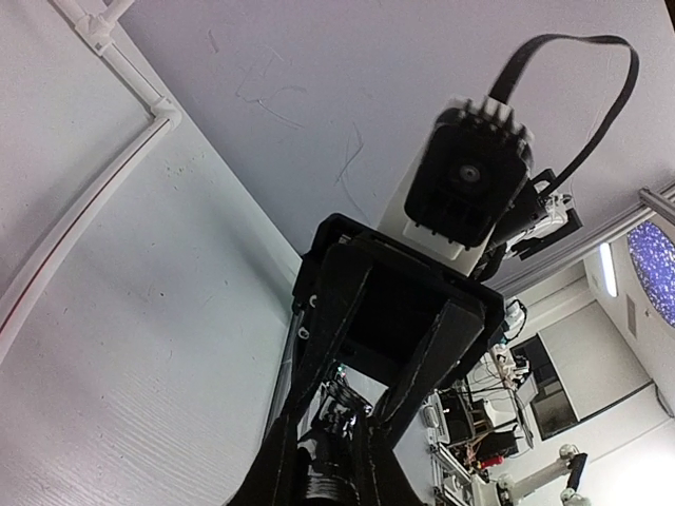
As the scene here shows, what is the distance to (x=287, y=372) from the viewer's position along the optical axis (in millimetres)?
482

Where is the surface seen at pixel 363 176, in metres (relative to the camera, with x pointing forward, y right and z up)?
(0.651, 0.064, 0.129)

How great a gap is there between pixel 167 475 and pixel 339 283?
10.24 inches

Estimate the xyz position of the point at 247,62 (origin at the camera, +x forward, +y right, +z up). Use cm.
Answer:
(56.4, -14.3, 32.2)

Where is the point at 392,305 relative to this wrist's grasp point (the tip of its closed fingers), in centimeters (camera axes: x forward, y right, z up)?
(7.2, 3.0, 2.4)

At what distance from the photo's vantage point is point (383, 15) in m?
0.506

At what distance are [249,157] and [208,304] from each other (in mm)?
328

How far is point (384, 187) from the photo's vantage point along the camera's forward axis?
0.657 metres

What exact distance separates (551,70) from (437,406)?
3.043 ft

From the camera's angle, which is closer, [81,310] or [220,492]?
[81,310]

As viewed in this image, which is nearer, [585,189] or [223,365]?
[223,365]

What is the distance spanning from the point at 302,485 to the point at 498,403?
15.406 ft

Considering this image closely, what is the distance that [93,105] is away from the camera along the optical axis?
0.377 metres

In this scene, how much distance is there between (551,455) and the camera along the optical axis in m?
3.873

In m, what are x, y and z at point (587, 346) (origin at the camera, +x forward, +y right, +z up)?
(4.680, 4.255, -1.638)

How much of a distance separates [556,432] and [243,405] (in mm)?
5757

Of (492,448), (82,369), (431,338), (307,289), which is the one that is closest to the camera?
(431,338)

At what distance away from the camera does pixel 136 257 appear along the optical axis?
35.3 cm

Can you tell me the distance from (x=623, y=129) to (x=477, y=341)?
2.307ft

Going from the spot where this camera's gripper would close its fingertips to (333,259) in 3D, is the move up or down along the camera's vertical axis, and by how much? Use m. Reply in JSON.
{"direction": "up", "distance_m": 0.046}

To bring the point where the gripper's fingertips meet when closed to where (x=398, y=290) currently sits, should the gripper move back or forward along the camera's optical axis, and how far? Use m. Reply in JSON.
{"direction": "forward", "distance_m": 0.067}

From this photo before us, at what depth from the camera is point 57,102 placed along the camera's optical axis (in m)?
0.321

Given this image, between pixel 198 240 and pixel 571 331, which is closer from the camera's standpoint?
pixel 198 240

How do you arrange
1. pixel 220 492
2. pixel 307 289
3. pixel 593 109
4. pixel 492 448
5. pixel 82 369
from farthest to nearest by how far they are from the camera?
1. pixel 492 448
2. pixel 593 109
3. pixel 220 492
4. pixel 82 369
5. pixel 307 289

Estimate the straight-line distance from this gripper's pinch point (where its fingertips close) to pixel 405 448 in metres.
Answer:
0.696

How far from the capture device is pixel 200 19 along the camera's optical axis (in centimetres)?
52.7

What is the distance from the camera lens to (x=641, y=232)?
234.9 centimetres
